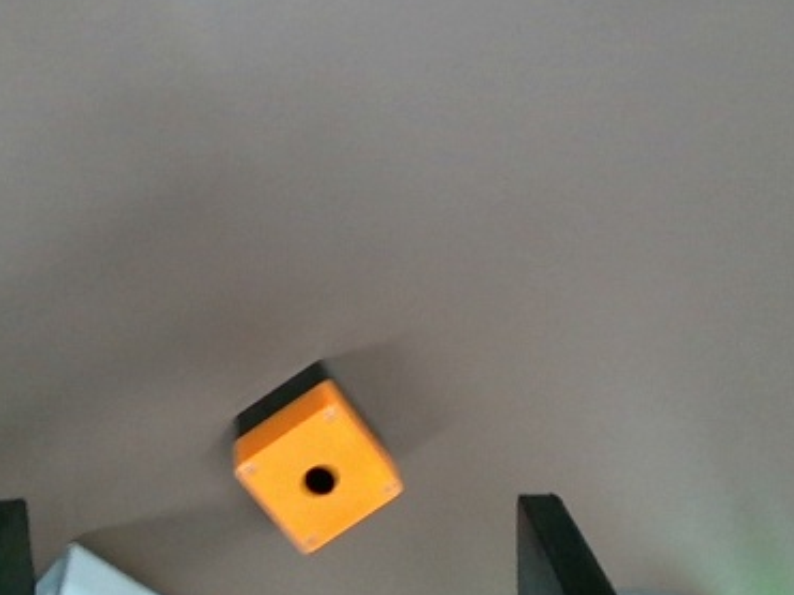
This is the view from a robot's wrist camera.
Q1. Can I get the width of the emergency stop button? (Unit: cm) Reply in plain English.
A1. I'd put it at 7.9 centimeters.

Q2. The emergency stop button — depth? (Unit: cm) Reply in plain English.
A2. The emergency stop button sits about 49.2 centimeters away.

